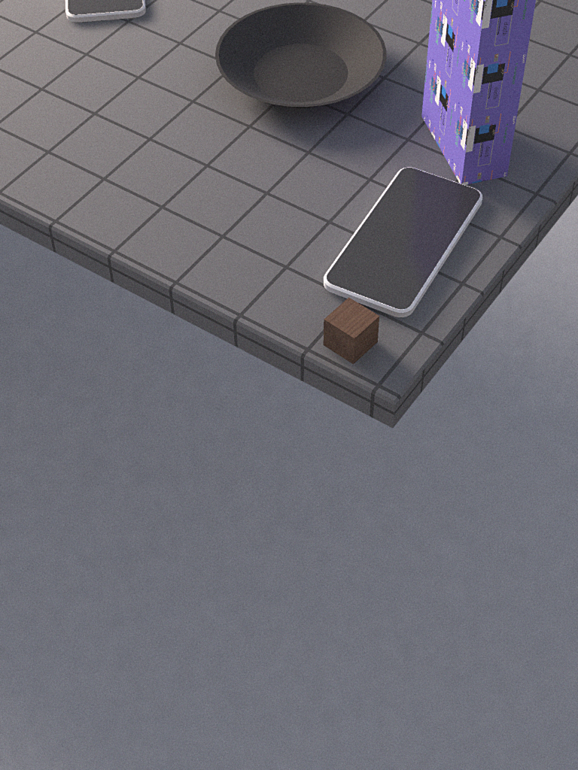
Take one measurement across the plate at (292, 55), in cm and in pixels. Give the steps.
Real span ≈ 14.4 cm
Endpoints: (215, 55), (385, 55)
Span in pixels = 385 - 215 = 170 px
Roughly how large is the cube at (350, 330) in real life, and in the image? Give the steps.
Real span ≈ 3.8 cm
Endpoints: (336, 353), (365, 307)
Span in pixels = sqrt((365 - 336)^2 + (353 - 307)^2) = 54 px
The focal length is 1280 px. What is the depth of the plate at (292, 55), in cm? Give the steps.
Distance = focal length * real span / span in pixels = 1280 * 14.4 / 170 = 108.4 cm
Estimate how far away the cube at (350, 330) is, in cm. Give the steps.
Distance = focal length * real span / span in pixels = 1280 * 3.8 / 54 = 90.1 cm
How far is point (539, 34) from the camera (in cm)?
114.1
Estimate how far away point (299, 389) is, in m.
1.740
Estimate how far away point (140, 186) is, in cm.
101.7
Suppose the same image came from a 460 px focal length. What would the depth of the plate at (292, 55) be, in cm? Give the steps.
Distance = focal length * real span / span in pixels = 460 * 14.4 / 170 = 39.0 cm
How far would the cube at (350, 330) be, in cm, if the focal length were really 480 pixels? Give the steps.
Distance = focal length * real span / span in pixels = 480 * 3.8 / 54 = 33.8 cm
